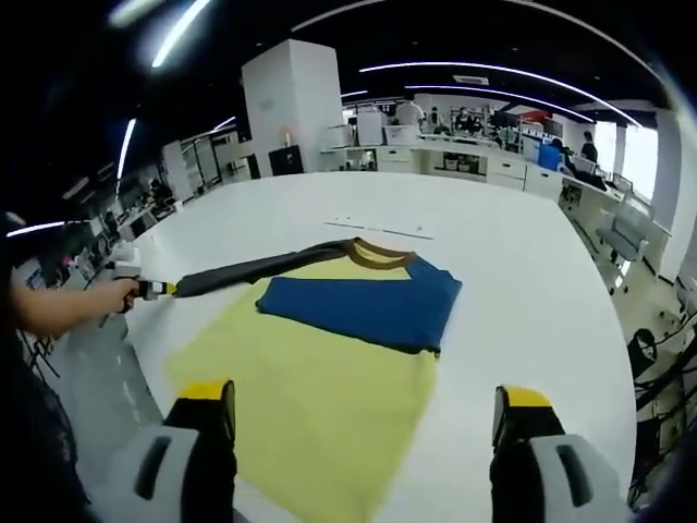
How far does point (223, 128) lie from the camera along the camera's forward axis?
407.2cm

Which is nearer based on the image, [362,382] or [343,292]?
[362,382]

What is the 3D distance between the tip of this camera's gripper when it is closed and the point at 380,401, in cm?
12.5

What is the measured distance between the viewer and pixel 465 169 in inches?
154.51

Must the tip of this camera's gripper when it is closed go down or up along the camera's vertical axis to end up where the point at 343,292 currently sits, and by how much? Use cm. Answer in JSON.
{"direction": "up", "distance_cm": 3.3}

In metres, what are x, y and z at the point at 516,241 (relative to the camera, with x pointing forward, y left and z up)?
(0.457, -0.376, 0.089)

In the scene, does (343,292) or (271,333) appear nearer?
(271,333)

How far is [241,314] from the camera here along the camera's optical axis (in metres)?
0.352

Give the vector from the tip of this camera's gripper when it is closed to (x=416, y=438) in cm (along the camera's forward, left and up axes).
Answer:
(5.8, -4.5, -10.5)

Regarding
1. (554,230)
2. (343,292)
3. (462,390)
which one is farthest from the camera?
(554,230)

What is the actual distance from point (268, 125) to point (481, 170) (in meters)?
3.876

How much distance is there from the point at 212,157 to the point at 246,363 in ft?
20.981

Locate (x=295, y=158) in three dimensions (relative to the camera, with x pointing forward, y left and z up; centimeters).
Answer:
(238.0, 76.4, 141.6)

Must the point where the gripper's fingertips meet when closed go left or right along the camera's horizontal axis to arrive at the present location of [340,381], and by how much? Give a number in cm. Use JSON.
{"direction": "left", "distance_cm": 3.5}

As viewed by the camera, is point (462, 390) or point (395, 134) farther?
point (395, 134)

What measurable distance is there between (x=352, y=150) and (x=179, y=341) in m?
2.800

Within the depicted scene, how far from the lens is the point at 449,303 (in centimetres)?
32.0

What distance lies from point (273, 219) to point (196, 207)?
942 mm

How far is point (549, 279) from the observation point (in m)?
0.342

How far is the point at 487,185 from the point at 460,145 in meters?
2.099

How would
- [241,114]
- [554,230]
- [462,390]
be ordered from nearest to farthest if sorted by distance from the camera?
[462,390] → [554,230] → [241,114]

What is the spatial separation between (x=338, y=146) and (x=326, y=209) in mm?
2099

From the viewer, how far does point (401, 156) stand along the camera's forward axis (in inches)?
81.77

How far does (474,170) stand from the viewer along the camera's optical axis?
12.642 ft

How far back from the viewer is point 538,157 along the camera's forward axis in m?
1.634

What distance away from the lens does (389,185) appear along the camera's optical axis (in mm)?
851

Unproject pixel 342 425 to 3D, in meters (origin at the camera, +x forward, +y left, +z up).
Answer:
(0.206, 0.019, -0.154)
